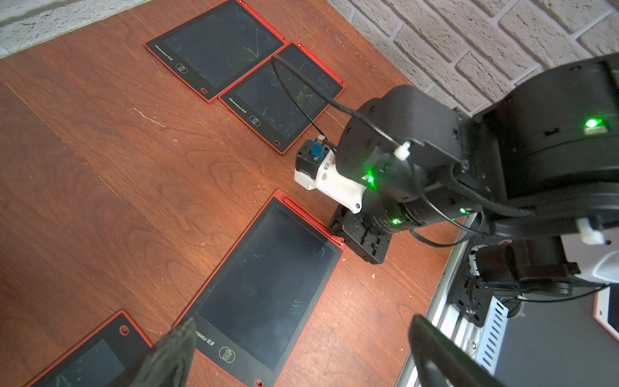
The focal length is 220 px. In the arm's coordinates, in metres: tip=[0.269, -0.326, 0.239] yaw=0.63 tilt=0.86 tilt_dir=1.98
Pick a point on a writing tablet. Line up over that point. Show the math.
Writing tablet: pixel (256, 98)
Where the gripper would land: (265, 297)
Gap right in the picture ≈ -0.035 m
Gap up in the picture ≈ 0.303 m
Picture right, in the arm's axes = (cos(yaw), sin(yaw)) = (cos(0.63), sin(0.63)) = (0.808, 0.589)
Picture up, in the arm's axes = (-sin(yaw), cos(yaw)) = (-0.589, 0.808)
Move = gap right × picture right + gap up × picture up = -0.035 × (0.808, 0.589) + 0.303 × (-0.589, 0.808) = (-0.207, 0.224) m
Target = tip + move = (0.269, -0.326) + (-0.207, 0.224) = (0.062, -0.102) m
Length of the move = √((-0.207)² + 0.224²) = 0.305 m
Lined up to begin with (within 0.02 m)? 0.305 ≥ 0.02, so no
